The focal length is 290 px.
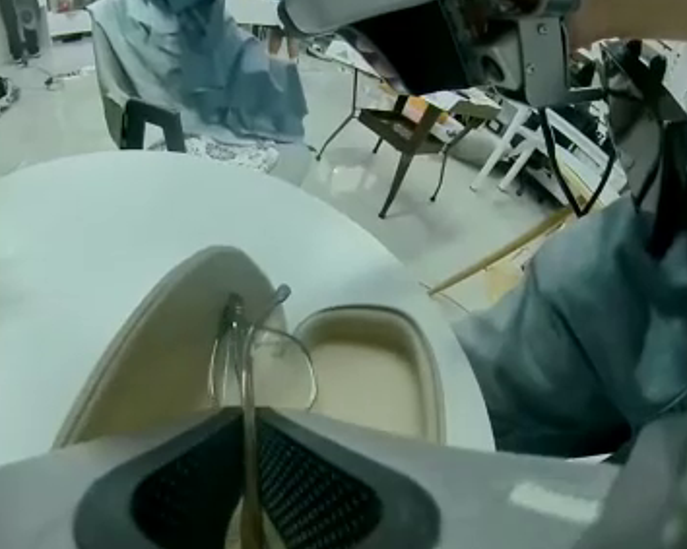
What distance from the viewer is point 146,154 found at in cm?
22.5

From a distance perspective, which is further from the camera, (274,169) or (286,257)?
(274,169)

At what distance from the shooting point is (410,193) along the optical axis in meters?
1.82

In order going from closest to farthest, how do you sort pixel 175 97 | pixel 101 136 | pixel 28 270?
pixel 28 270 < pixel 175 97 < pixel 101 136

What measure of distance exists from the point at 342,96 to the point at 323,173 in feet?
4.87

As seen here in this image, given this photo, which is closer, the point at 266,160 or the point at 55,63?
the point at 266,160

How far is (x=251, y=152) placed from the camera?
2.124ft

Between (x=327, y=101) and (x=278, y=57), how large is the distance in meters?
1.91

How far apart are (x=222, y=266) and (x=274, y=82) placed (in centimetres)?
75.9

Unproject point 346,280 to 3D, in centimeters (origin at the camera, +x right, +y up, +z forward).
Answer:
(0.2, -0.4, 21.8)

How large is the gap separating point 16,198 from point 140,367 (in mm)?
222

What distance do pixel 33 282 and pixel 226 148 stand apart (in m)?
0.61

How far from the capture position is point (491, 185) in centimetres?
246.9

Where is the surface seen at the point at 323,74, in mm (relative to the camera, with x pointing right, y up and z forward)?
(-99, 2212, 2921)

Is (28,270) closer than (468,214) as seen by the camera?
Yes

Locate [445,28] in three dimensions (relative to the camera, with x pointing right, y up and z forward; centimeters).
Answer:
(7.1, 14.2, 14.9)

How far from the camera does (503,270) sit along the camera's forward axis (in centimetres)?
171.0

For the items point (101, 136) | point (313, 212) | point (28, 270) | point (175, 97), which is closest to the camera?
point (28, 270)

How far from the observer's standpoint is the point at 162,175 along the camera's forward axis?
0.21m

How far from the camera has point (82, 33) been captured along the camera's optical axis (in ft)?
6.56

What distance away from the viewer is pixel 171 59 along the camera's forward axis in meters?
0.50

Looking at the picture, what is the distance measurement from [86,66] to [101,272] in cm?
309.2

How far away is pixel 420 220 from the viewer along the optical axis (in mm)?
1669
